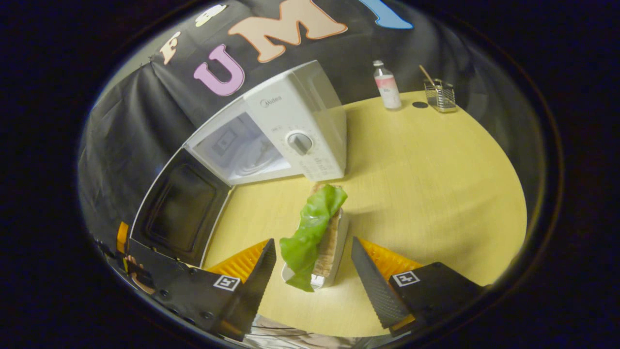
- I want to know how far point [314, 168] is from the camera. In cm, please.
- Looks like 31.3 cm.
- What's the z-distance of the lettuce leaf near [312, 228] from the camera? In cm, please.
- Somewhere near 13.0 cm.
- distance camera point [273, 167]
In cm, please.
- Point [273, 167] sits about 41.1 cm away.
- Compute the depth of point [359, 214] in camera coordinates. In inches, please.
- Roughly 10.1 in from the viewpoint.
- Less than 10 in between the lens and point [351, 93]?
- No.
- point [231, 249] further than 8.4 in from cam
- Yes.
